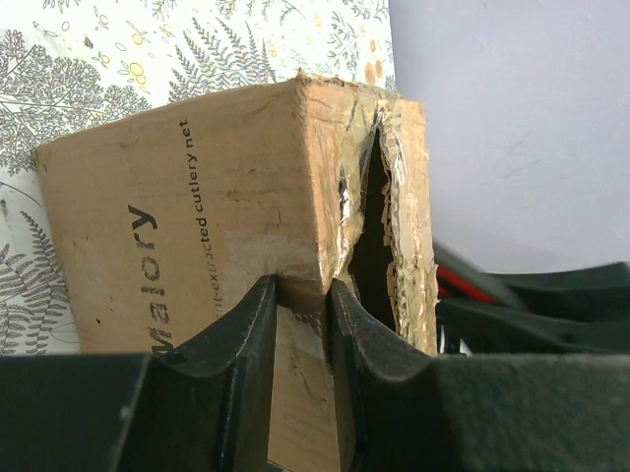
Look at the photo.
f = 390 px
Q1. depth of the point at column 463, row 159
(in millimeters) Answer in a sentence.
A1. The range from the camera to the point at column 463, row 159 is 740 millimeters.

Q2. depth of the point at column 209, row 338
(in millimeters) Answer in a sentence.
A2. The range from the camera to the point at column 209, row 338 is 86 millimeters.

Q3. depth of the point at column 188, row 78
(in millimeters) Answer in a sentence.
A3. The range from the camera to the point at column 188, row 78 is 340 millimeters.

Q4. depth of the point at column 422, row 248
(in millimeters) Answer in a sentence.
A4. The range from the camera to the point at column 422, row 248 is 194 millimeters.

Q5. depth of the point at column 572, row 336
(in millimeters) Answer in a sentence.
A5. The range from the camera to the point at column 572, row 336 is 230 millimeters.

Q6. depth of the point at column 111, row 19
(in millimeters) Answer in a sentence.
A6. The range from the camera to the point at column 111, row 19 is 283 millimeters.

